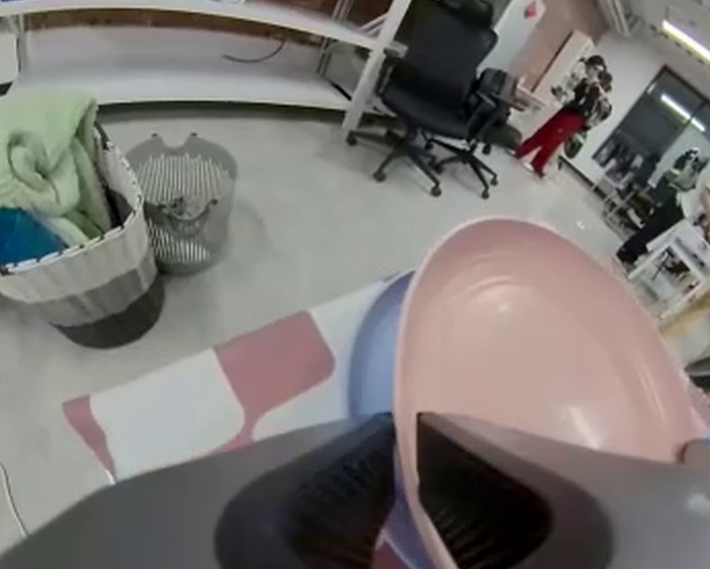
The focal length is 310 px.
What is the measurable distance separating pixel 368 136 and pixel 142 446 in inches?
76.49

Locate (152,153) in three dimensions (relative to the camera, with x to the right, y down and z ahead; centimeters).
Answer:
(-61.8, -38.2, 81.3)

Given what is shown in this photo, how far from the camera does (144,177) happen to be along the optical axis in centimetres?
82.9

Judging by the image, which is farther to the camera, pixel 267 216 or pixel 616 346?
pixel 267 216

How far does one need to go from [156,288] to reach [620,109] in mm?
6448

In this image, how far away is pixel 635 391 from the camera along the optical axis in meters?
0.155

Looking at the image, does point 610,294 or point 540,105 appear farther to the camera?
point 540,105

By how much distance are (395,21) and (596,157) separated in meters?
5.023

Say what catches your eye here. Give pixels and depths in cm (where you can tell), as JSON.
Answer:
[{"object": "pink plate", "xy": [546, 364], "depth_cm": 17.1}, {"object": "blue plate", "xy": [366, 348]}]

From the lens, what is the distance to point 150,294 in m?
0.735

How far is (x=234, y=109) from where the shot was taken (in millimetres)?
1647

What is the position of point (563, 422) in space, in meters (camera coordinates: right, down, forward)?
(0.126, 0.088, 0.157)

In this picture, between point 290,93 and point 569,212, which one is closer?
point 290,93

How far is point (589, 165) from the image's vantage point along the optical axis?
4.329 metres

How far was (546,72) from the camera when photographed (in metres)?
3.434

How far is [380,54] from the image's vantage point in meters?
1.550

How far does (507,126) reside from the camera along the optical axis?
189.7cm

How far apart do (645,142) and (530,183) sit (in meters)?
3.377
